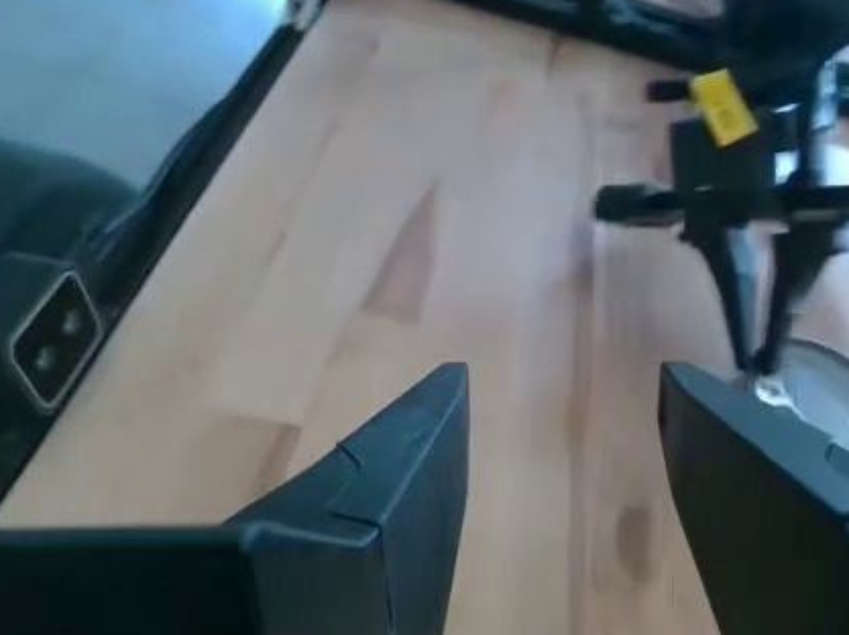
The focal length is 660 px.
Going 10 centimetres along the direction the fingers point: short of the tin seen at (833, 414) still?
Yes
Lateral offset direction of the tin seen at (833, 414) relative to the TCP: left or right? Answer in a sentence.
The lateral correction needed for the tin seen at (833, 414) is to the right.
